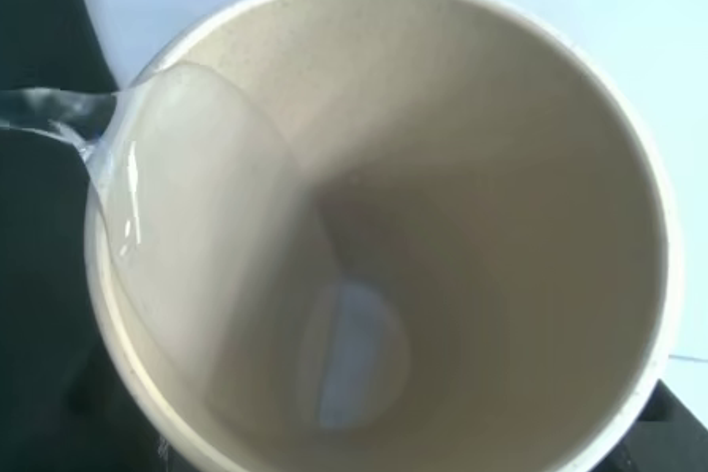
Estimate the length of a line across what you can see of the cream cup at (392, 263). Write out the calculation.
Real span ~ 7.7 cm
Edges: (87, 263), (681, 263)
Span in pixels = 681 - 87 = 594 px
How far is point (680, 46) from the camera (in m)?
0.342
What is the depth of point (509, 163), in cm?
9.7
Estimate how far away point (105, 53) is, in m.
0.317
